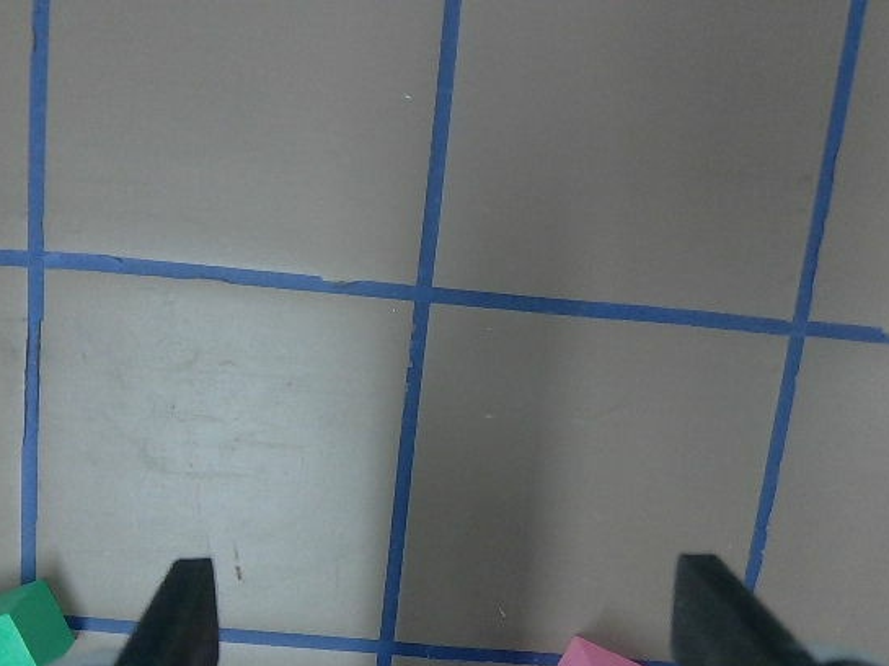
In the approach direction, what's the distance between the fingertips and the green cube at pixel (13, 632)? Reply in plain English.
In the gripper's forward direction, the gap from the tips to the green cube at pixel (13, 632) measures 25.7 cm.
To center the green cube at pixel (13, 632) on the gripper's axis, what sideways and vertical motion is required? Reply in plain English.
To center the green cube at pixel (13, 632) on the tool axis, the gripper moves 23.8 cm left and 16.2 cm down.
